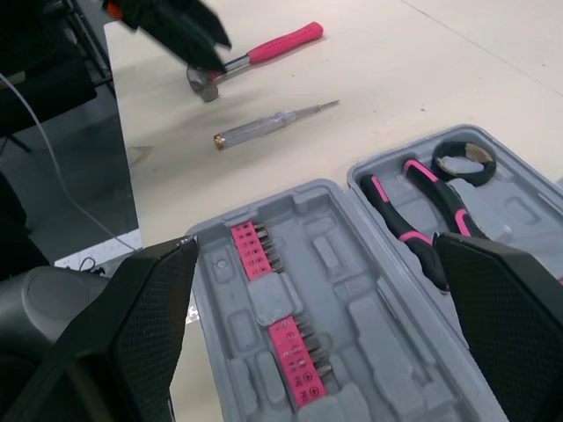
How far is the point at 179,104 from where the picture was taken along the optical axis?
387mm

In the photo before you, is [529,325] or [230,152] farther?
[230,152]

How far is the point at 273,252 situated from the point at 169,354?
6.52 inches

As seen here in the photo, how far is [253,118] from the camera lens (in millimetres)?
353

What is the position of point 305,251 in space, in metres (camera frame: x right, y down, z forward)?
(0.015, 0.027, 0.240)

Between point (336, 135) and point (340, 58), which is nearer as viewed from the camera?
point (336, 135)

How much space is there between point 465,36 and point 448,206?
0.279 m

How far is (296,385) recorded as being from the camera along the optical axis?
183mm

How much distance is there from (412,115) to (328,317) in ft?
0.703

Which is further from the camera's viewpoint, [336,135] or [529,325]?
[336,135]

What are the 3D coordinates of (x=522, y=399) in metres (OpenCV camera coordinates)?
(0.046, 0.036, 0.066)

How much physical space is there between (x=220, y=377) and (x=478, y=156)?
244 mm

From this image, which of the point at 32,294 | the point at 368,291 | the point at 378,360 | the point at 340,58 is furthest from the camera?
the point at 340,58

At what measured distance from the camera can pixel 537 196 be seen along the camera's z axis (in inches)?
9.28

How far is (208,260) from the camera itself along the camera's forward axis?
0.246 m

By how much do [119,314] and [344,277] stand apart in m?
0.179

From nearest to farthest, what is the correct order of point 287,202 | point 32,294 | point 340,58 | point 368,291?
point 368,291 < point 287,202 < point 32,294 < point 340,58

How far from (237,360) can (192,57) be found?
225 mm

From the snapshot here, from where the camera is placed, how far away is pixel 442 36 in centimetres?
40.9

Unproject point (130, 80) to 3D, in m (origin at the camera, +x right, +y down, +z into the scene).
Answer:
(-0.190, -0.164, 0.429)

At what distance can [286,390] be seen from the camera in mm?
187

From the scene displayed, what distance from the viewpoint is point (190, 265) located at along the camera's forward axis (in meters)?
0.095

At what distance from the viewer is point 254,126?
34.0 cm
